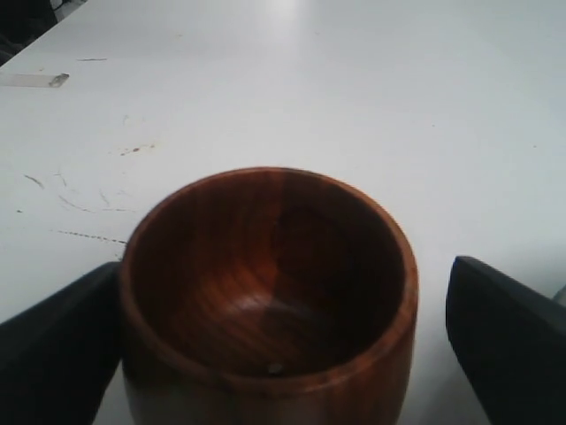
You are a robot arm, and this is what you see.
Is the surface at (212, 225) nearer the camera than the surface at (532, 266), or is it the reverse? the surface at (212, 225)
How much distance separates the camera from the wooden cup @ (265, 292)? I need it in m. 0.142 m
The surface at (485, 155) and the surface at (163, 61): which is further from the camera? the surface at (163, 61)
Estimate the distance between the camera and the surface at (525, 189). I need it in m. 0.253 m
